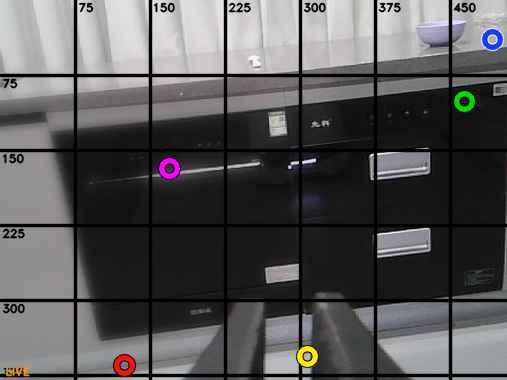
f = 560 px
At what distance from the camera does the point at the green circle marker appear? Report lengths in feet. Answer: approx. 4.7 feet
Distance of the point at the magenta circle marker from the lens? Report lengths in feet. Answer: approx. 4.8 feet
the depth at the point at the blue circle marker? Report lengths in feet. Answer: approx. 5.1 feet
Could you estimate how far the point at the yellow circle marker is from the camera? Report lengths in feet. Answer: approx. 5.4 feet
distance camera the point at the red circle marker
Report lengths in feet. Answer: approx. 5.6 feet
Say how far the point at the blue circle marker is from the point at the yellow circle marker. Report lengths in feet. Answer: approx. 3.4 feet
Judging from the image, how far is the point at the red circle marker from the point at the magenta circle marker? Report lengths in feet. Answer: approx. 2.1 feet
